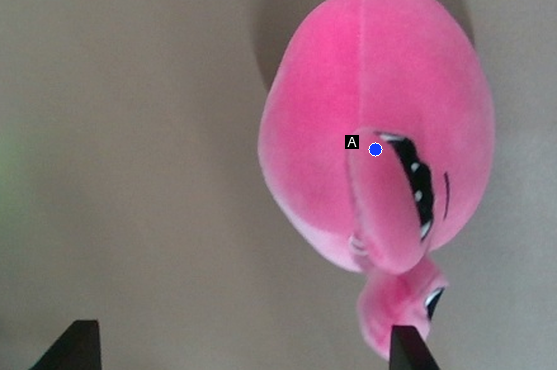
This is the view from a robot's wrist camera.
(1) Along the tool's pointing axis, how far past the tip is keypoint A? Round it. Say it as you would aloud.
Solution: two inches
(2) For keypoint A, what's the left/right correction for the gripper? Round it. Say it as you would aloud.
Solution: two inches right
